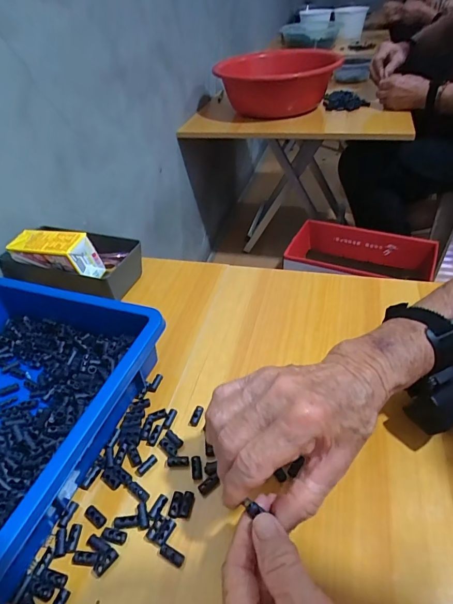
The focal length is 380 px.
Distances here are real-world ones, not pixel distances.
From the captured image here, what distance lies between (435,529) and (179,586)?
193 mm

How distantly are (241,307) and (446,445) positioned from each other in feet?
0.84

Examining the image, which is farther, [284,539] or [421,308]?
[421,308]

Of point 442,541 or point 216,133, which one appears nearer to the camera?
point 442,541

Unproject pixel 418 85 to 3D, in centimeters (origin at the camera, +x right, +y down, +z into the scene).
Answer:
(45.8, -51.7, 89.9)

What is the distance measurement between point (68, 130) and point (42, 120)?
57 millimetres

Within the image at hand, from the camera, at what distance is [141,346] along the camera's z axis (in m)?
0.36

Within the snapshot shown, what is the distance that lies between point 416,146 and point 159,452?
92.2cm

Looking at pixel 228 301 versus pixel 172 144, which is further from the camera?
pixel 172 144

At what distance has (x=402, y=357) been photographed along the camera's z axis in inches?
11.29

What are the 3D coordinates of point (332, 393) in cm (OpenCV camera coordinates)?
(6.9, 6.0, 24.5)

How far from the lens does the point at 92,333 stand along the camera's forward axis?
0.43 meters

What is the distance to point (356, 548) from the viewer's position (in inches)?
10.75

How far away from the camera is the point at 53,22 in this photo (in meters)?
0.56

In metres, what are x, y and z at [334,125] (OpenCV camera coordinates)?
(0.265, -0.430, 0.921)

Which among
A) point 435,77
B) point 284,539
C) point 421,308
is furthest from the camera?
point 435,77

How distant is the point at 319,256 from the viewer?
1189mm

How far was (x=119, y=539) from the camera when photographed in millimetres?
289

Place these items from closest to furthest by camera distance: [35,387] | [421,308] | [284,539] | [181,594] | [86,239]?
[284,539] → [181,594] → [421,308] → [35,387] → [86,239]

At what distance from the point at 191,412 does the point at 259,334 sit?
125 millimetres

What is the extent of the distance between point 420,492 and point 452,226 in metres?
0.96

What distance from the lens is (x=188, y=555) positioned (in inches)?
10.99

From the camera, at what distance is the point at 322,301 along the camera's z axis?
47.1cm
